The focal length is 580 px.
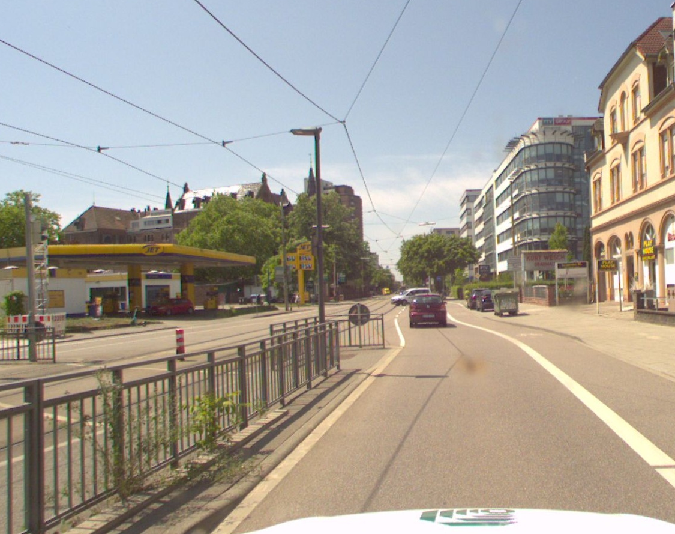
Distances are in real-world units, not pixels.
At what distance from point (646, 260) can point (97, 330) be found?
29.6 meters

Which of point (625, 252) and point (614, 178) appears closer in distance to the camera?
point (625, 252)

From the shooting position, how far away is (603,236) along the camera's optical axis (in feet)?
111

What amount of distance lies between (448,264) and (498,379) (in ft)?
225

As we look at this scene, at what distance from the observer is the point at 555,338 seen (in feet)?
54.1

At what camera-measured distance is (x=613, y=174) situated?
31.8 metres

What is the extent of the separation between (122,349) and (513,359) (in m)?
13.6

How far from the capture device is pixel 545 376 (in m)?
9.20

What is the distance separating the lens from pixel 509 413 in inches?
262

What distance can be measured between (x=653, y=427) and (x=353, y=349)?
10452 millimetres

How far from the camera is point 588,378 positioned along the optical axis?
873 cm

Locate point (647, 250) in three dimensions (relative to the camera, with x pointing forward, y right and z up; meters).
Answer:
(26.08, 15.18, 0.82)

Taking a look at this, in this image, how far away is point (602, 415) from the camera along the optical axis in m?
6.28

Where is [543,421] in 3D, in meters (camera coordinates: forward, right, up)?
(6.13, 2.31, -1.70)

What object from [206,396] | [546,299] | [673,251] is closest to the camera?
[206,396]

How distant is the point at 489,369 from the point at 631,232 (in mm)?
22554

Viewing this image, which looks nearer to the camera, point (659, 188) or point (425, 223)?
point (659, 188)

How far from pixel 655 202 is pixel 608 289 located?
992 centimetres

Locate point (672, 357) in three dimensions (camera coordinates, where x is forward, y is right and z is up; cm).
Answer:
(1061, 677, -180)

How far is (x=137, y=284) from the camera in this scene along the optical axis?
6452 centimetres

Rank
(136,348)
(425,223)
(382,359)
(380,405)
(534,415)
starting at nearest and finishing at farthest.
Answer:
(534,415)
(380,405)
(382,359)
(136,348)
(425,223)

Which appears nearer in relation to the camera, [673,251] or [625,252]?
[673,251]

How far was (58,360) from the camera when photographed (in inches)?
693
